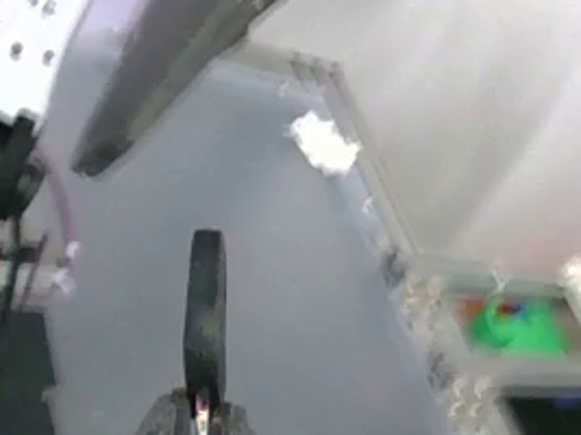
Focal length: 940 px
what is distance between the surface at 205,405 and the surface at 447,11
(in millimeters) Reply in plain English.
The actual distance between the surface at 205,405 and the surface at 447,11 is close to 1215 millimeters.

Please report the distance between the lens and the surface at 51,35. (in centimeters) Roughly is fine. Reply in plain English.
The surface at 51,35 appears at a camera distance of 54 centimeters.

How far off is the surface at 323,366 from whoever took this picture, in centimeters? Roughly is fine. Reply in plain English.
The z-distance from the camera to the surface at 323,366 is 81 centimeters.

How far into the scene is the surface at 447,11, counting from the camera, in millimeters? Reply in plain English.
Seen from the camera, the surface at 447,11 lies at a depth of 1291 millimeters.

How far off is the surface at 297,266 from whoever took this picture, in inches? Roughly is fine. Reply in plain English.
The distance between the lens and the surface at 297,266 is 34 inches.

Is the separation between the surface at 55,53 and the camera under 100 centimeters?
Yes.

